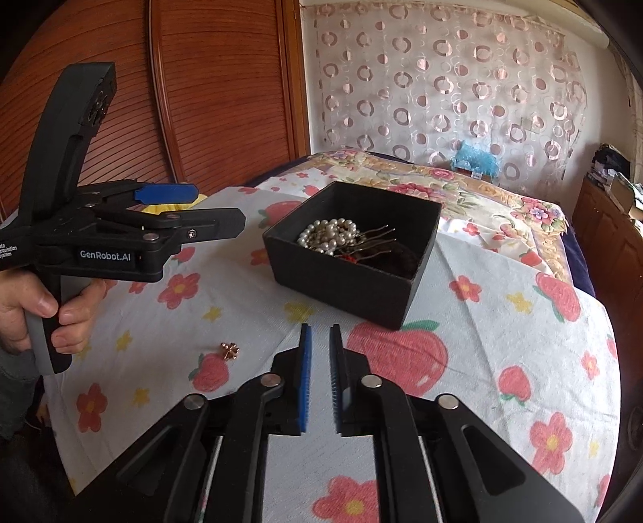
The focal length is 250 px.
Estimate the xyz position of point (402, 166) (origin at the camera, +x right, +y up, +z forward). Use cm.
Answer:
(45.5, 57.8, 123.4)

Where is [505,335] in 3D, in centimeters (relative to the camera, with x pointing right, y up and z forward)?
(16.3, -5.7, 16.8)

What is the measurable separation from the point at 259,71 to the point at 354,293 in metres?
1.218

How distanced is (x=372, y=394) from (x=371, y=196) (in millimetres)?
229

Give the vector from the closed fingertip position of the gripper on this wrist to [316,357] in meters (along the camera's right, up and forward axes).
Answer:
(-0.004, -0.028, 0.049)

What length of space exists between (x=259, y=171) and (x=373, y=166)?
604 mm

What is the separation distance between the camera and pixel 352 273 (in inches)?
6.83

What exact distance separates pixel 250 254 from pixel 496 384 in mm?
279

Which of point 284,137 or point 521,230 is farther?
point 284,137

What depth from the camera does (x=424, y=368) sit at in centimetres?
16.1

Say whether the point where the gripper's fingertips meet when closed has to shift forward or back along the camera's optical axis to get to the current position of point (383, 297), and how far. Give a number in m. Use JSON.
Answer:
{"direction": "forward", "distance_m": 0.042}

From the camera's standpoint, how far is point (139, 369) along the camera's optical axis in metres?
0.168

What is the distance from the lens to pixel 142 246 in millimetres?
77

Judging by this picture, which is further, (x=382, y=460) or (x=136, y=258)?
(x=136, y=258)

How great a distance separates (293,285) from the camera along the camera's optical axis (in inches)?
8.89

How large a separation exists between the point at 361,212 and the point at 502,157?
1917 mm

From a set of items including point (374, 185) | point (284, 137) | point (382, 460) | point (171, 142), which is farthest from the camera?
point (284, 137)

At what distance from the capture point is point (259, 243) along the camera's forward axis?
0.296 meters

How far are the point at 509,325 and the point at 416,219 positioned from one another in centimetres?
14.4

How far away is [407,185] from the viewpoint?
1071 mm

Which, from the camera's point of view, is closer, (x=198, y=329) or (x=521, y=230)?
(x=198, y=329)

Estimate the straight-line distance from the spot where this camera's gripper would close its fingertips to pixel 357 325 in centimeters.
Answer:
7.4

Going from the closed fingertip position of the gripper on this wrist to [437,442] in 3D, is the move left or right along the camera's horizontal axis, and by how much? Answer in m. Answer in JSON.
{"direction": "right", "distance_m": 0.033}

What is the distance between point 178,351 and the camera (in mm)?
186

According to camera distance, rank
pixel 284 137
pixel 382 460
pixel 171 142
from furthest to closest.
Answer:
pixel 284 137
pixel 171 142
pixel 382 460

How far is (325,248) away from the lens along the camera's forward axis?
22.7cm

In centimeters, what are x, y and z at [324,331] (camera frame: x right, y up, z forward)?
(0.3, -4.8, 19.6)
